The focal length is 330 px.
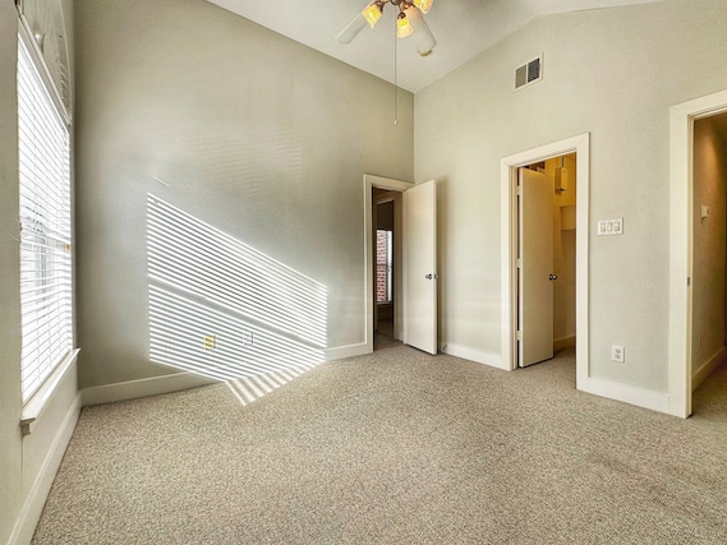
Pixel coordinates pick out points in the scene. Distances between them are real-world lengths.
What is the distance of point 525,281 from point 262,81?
10.4 feet

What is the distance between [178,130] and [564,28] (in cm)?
324

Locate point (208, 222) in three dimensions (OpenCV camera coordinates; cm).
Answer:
(-130, -43, 284)

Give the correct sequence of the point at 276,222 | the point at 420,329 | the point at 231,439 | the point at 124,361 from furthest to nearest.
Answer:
the point at 420,329
the point at 276,222
the point at 124,361
the point at 231,439

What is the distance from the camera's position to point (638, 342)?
2.24 metres

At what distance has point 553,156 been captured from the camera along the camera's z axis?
2.72 metres

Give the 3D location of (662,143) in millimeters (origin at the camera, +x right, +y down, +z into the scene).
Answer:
(2023, -873, 2093)

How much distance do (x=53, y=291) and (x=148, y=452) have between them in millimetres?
1012

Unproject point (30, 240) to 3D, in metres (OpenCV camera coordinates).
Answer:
(-1.49, -0.15, 1.54)

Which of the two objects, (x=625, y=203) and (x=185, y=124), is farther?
(x=185, y=124)

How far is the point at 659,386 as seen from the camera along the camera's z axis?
2130mm

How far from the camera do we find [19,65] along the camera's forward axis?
1.36 m

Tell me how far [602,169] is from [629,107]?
1.41 ft

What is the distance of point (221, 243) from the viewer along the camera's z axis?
2899mm

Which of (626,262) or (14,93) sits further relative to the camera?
(626,262)

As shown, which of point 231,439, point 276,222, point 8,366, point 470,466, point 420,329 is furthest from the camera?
point 420,329

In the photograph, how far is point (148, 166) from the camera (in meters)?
2.61

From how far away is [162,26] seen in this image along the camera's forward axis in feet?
8.73

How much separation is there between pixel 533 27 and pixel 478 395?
3176 millimetres

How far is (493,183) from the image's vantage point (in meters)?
3.18

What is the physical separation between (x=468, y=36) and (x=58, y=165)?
3396 mm

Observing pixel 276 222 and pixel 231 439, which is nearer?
pixel 231 439

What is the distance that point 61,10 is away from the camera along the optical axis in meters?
1.91
